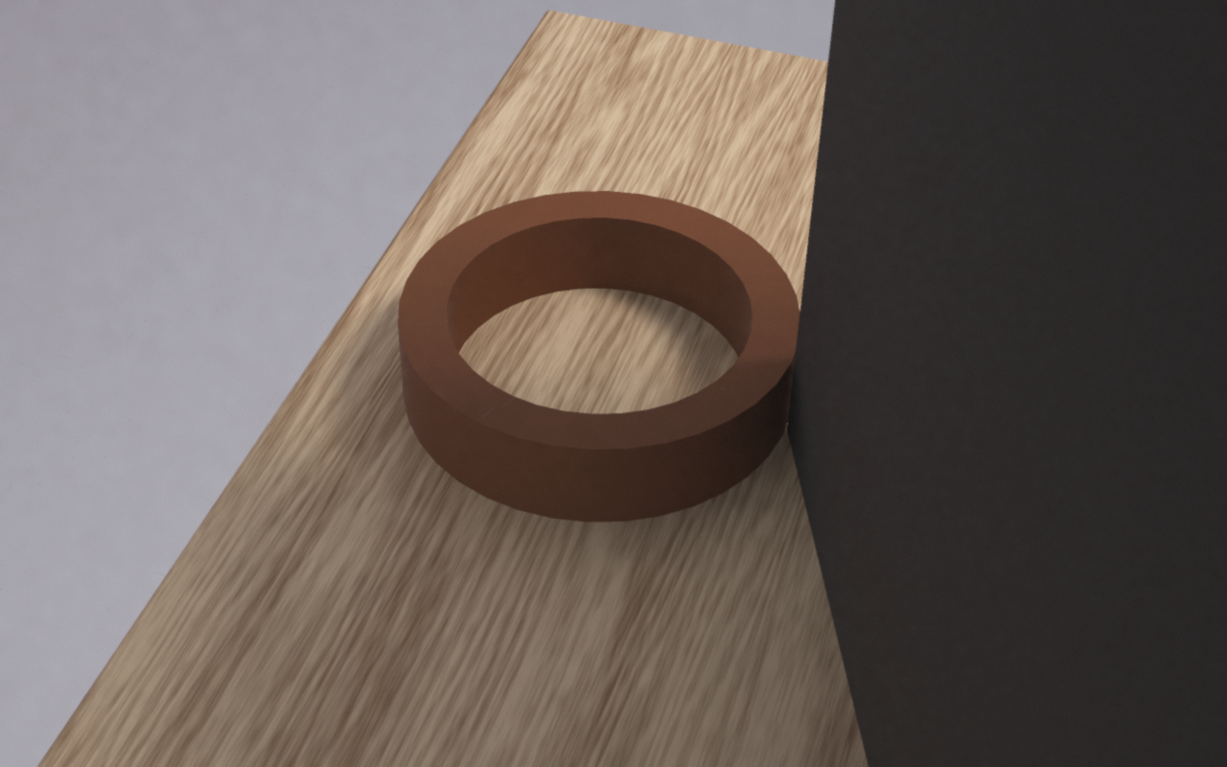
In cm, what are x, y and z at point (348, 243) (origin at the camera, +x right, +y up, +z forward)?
(-26.3, 13.9, 183.8)

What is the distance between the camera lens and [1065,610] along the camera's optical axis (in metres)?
0.256

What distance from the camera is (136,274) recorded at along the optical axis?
179.5 cm

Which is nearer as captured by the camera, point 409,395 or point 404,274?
point 409,395

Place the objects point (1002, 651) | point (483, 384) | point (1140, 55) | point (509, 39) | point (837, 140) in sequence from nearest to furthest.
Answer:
point (1140, 55) → point (1002, 651) → point (837, 140) → point (483, 384) → point (509, 39)

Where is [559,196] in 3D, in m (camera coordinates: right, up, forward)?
(-0.014, 0.050, 0.496)

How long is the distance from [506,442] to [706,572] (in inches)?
2.17

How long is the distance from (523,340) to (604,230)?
0.036 metres

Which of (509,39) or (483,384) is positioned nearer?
(483,384)

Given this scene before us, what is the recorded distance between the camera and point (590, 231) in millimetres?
492

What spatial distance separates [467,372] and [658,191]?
12.0 centimetres

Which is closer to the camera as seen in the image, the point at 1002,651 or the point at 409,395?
the point at 1002,651

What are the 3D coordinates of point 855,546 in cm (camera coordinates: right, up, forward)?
(5.1, -3.4, 39.0)

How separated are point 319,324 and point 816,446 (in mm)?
1358

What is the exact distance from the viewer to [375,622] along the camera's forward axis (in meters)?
0.415

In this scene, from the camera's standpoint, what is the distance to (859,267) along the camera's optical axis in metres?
0.373

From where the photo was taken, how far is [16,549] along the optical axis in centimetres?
152.5

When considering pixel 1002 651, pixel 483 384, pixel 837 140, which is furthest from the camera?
pixel 483 384

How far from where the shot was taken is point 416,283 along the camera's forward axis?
0.467 meters

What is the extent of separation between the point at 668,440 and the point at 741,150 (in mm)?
155

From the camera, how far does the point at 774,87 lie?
1.905 feet

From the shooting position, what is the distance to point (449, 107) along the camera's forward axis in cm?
202.0

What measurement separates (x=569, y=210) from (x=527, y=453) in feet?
0.290
